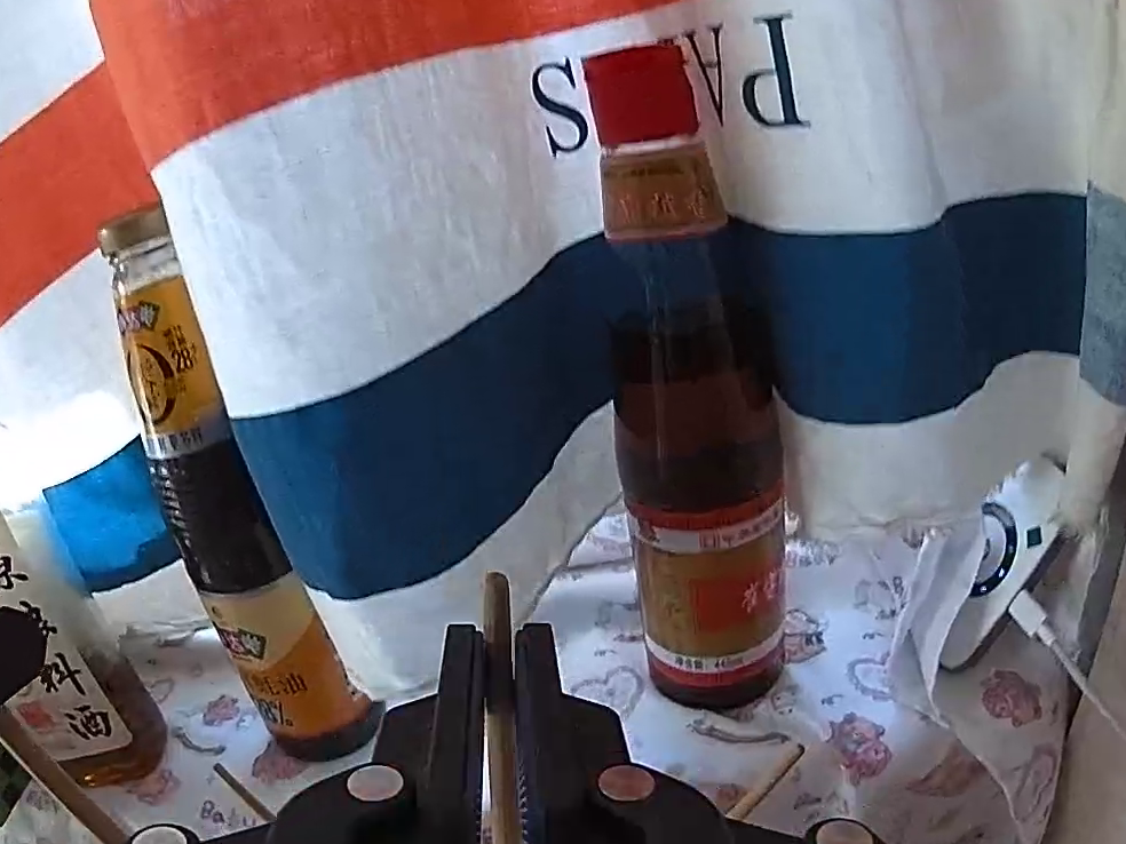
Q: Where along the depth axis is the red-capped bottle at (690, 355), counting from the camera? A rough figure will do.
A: Somewhere near 0.23m.
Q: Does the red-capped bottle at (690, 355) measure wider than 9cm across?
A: No.
